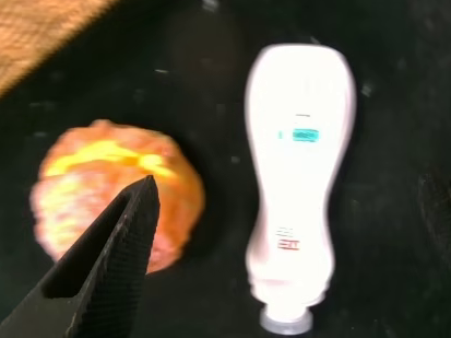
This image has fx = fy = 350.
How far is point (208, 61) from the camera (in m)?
0.183
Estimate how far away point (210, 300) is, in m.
0.205
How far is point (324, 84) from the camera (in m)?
0.152
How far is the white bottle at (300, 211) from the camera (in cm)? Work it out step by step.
Physical span ≈ 13.6 cm
Edges: (300, 45), (300, 333)
Span in pixels = 333 - 45 = 288 px
Distance from the camera = focal length × physical span / span in pixels = 350 × 13.6 / 288 = 16.5 cm
